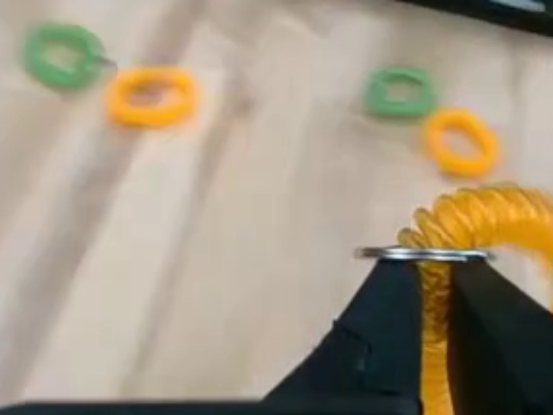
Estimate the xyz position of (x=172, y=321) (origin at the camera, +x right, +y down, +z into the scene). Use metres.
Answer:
(-0.049, 0.055, 0.318)

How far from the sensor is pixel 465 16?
48.2 cm

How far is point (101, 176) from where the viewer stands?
36.6 cm

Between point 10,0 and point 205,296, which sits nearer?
point 205,296

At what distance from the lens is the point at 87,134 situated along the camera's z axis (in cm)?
38.3

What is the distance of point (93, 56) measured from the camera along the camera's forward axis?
16.30 inches

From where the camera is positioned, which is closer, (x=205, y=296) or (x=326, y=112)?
(x=205, y=296)

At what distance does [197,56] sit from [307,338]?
0.695ft

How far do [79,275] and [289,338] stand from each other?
109 mm

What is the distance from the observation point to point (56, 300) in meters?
0.321

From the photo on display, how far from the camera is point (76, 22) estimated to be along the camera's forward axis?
0.438m

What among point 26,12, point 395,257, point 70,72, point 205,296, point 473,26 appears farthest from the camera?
point 473,26

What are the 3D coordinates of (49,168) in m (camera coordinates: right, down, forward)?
(-0.124, -0.022, 0.366)

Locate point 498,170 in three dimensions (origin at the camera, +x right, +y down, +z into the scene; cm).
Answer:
(14.4, -2.4, 39.1)

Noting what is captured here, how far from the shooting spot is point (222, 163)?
378mm

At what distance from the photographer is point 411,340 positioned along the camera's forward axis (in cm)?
7.1

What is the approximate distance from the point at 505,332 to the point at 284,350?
249 mm

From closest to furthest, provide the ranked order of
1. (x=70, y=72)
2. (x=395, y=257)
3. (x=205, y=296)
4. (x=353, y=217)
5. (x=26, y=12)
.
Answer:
(x=395, y=257), (x=205, y=296), (x=353, y=217), (x=70, y=72), (x=26, y=12)

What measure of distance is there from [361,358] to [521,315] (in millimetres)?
23

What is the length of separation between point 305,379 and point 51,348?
0.269 meters

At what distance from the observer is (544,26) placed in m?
0.474

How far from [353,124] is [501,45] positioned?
159mm

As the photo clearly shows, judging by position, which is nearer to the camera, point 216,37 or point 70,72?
point 70,72
